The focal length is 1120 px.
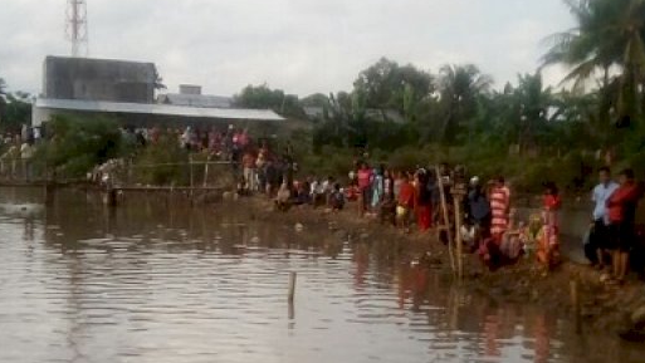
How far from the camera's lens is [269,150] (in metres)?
42.6

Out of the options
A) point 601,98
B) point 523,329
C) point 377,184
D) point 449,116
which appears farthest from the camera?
point 449,116

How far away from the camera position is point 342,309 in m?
17.2

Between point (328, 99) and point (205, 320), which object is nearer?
point (205, 320)

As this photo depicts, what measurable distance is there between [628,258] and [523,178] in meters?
16.3

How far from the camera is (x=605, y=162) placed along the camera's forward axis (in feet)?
100

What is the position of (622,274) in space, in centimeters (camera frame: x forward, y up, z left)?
(1649, -138, -445)

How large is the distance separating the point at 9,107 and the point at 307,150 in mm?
34571

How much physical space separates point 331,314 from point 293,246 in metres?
10.7

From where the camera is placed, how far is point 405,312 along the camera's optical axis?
17.1m

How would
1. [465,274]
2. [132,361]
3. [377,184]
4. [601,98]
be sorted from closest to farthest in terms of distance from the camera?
[132,361] → [465,274] → [377,184] → [601,98]

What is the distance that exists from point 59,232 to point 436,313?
50.6 feet

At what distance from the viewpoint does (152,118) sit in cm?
5784

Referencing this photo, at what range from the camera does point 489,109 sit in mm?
40783

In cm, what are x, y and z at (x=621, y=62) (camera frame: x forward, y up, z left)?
(3455, 368, -923)

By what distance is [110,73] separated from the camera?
66.7 m

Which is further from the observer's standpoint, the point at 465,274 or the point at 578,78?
the point at 578,78

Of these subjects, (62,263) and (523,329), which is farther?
(62,263)

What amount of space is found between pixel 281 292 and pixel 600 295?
546 cm

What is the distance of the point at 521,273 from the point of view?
19.2 m

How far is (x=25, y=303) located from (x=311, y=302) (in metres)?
4.41

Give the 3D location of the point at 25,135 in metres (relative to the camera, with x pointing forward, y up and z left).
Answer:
(55.38, 2.27, 14.51)

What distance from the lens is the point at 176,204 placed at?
134 feet
